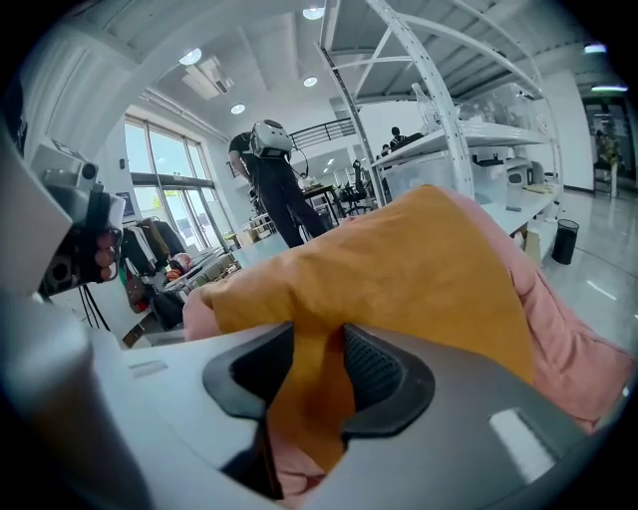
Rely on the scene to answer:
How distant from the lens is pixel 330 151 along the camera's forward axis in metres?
5.370

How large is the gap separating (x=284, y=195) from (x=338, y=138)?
5.793 meters

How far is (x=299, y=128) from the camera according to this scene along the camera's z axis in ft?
16.072

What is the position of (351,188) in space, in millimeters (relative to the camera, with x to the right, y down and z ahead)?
(736, -1312, 3170)

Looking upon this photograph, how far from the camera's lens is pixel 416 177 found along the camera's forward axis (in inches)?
24.93

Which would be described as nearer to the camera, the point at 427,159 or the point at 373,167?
the point at 427,159

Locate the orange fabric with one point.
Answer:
(399,258)

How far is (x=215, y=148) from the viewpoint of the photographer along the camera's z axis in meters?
4.507

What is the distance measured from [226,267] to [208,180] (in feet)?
13.459

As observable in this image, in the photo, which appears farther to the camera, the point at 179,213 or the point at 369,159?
the point at 179,213

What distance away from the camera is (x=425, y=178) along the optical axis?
576 millimetres

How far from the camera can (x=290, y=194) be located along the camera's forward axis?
110.8 centimetres

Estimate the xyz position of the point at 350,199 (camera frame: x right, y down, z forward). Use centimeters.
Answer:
(72.5, -108.6, 326.2)

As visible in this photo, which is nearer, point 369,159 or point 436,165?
point 436,165

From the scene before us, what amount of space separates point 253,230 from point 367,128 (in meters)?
5.671

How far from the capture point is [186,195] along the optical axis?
3341 millimetres

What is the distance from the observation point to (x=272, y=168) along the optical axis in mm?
997

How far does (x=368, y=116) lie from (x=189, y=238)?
708.3cm
